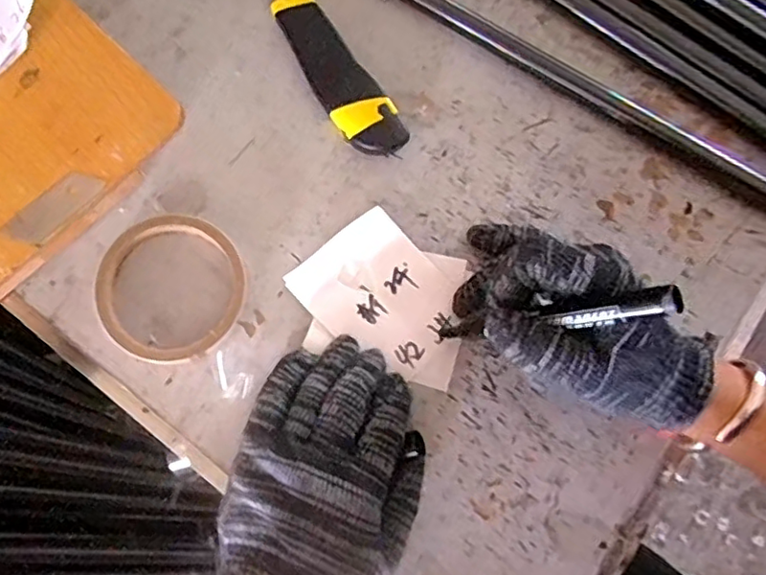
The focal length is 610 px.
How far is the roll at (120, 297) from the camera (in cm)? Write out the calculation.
Endpoints: (94, 289), (246, 289)
True span ~ 9.5 cm
Span in pixels = 246 - 94 = 152 px
Depth = focal length * true span / span in pixels = 610 * 9.5 / 152 = 38.1 cm
